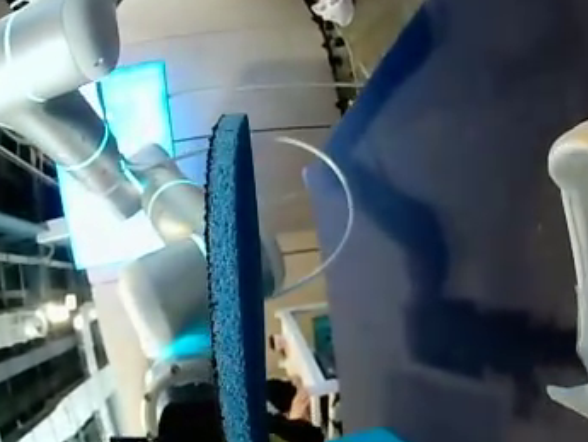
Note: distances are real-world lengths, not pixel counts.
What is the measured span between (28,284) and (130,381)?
13.758 feet

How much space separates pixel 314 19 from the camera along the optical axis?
8.345 feet

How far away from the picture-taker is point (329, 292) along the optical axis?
954mm

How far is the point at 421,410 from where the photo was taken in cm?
50.3

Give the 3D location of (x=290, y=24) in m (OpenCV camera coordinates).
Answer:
(0.011, -1.513, 2.468)

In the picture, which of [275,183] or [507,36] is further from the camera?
[275,183]

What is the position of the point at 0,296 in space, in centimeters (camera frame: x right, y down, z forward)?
(-438.2, 88.2, 402.0)

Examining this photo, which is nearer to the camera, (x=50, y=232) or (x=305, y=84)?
(x=305, y=84)

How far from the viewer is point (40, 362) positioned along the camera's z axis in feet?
14.210

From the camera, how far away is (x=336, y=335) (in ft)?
3.035

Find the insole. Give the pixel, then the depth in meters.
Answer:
(236, 308), 0.067 meters

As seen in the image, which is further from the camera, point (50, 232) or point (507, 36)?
point (50, 232)

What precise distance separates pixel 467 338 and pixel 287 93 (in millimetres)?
2172

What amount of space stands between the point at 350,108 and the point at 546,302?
0.517m

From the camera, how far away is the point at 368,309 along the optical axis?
2.333 ft

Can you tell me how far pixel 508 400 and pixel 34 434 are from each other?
570.4 centimetres

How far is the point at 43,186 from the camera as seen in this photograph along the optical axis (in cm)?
545.2

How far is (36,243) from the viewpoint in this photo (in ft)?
16.839
